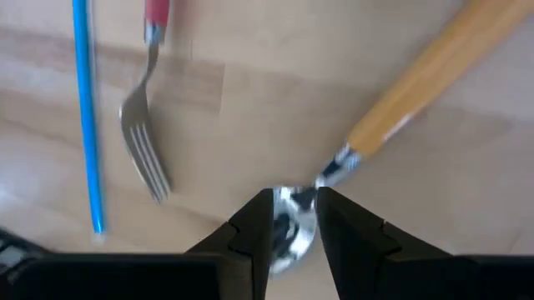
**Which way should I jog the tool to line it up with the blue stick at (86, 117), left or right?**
I'm going with left.

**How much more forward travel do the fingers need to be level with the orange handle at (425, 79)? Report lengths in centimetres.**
About 2.0 cm along the axis.

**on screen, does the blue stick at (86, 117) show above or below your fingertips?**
The blue stick at (86, 117) appears above the fingertips in the picture.

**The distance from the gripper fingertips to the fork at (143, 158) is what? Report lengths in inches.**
4.2 in from the fingertips.

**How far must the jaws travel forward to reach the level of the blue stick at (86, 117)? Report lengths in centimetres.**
Something like 8.0 cm.

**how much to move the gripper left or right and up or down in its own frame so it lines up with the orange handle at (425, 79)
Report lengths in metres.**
It's 0.055 m right and 0.045 m up in the gripper's frame.

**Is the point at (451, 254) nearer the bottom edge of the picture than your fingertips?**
Yes.

